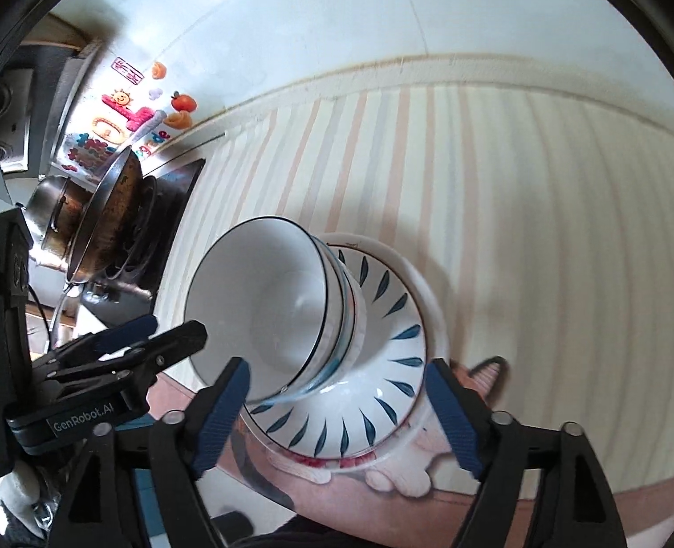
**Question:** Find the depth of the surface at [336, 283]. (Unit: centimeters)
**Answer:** About 13.9 centimeters.

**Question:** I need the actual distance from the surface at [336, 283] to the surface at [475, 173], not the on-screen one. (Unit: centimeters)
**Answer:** About 20.5 centimeters.

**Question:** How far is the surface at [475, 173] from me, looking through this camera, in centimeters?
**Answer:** About 24.2 centimeters.

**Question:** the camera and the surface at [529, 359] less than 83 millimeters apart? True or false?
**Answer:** False.

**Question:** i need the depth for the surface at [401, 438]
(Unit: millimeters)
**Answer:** About 169 millimeters.

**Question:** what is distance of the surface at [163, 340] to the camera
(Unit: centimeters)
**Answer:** About 12.7 centimeters.

